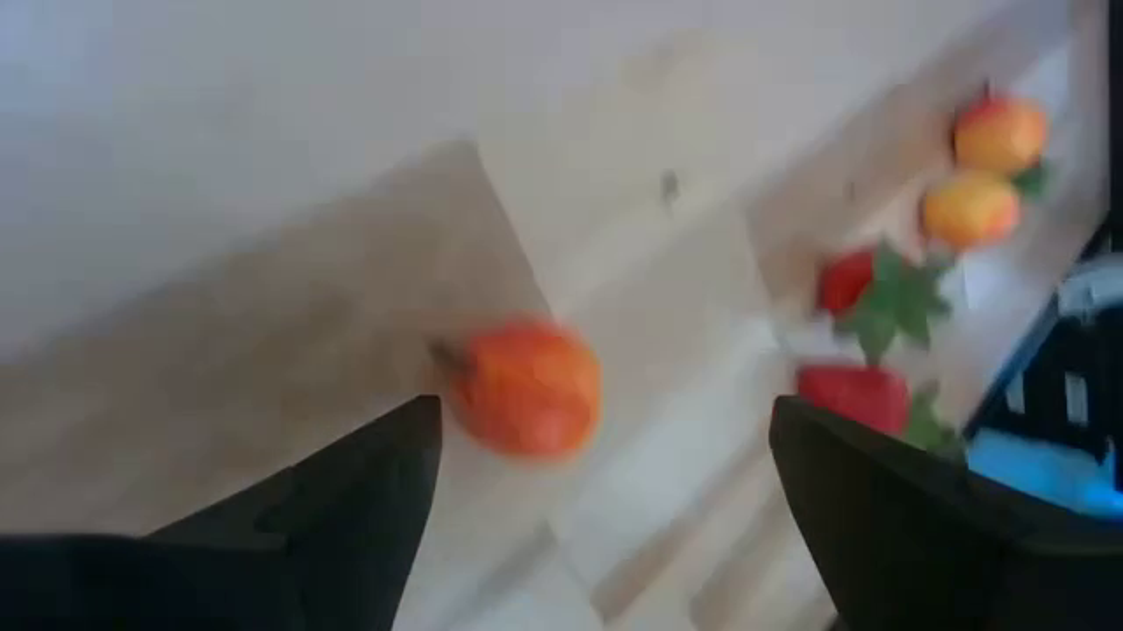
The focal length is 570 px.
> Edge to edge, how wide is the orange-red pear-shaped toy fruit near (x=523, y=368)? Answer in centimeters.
A gripper closing on the orange-red pear-shaped toy fruit near (x=523, y=368) needs an opening of about 3.0 cm.
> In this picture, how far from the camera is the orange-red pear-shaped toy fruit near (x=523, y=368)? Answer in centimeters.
The distance from the camera to the orange-red pear-shaped toy fruit near (x=523, y=368) is 10.4 cm.
